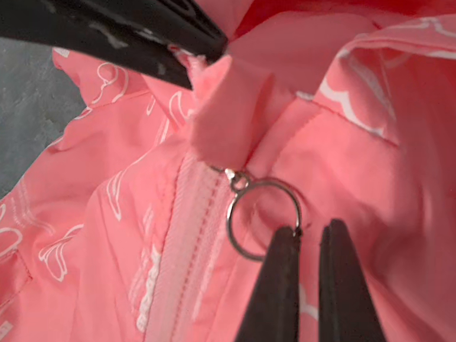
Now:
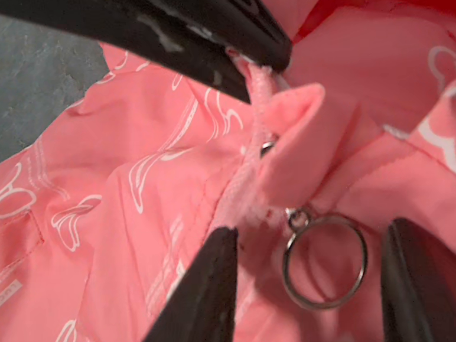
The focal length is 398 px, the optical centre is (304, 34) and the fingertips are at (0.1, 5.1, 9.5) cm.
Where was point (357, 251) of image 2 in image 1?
[292, 208]
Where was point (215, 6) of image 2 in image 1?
[155, 11]
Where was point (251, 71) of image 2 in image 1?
[190, 62]
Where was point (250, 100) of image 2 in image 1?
[191, 86]
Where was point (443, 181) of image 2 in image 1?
[345, 131]
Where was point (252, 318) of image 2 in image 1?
[216, 283]
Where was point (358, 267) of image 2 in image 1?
[294, 221]
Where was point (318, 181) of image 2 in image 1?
[246, 144]
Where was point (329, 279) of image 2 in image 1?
[273, 234]
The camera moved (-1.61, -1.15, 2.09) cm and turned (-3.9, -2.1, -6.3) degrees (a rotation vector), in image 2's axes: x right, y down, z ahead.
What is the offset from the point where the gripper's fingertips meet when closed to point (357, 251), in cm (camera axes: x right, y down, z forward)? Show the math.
Match in image 1: (292, 208)
Lens distortion: small
With the camera's turn undone = (292, 208) rotated by (3.9, 2.1, 6.3) degrees = (290, 175)
Disparity in y = 175 − 251 = -76 px
Pixels from centre = 175 − 34 = 141 px
Depth = (focal length × move down − pixels from centre × move ahead) ÷ disparity = (398 × (-1.15) − 141 × 2.09) ÷ (-76) = (-457.7 − 294.69) ÷ (-76) = -752.39 ÷ (-76) = 9.9 cm
Right of the camera ≈ 1.3 cm
Down from the camera ≈ 5.0 cm
From the fingertips = (right, down, depth) − fingertips = (1.3, 5.0, 9.9) − (0.1, 5.1, 9.5) = (1.2, -0.1, 0.4) cm
Would closing now pinch that exact spot? yes
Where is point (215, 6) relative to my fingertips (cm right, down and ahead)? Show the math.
Match in image 1: (155, 11)
Lens distortion: small
With the camera's turn undone = (155, 11) rotated by (3.9, 2.1, 6.3) degrees = (175, -31)
Disparity in x = 175 − 215 = -40 px
Pixels from centre = 175 − 304 = -129 px
Depth = (focal length × move right − pixels from centre × move ahead) ÷ disparity = (398 × (-1.61) − (-129) × 2.09) ÷ (-40) = (-640.78 − (-269.61)) ÷ (-40) = -371.17 ÷ (-40) = 9.3 cm
Right of the camera = (x − centre x) × depth ÷ focal length = (215 − 304) × 9.3 ÷ 398 = -2.1 cm
Down from the camera = (y − centre y) × depth ÷ focal length = (6 − 34) × 9.3 ÷ 398 = -0.7 cm
From the fingertips = (right, down, depth) − fingertips = (-2.1, -0.7, 9.3) − (0.1, 5.1, 9.5) = (-2.2, -5.8, -0.2) cm
Would closing now pinch that exact spot? no
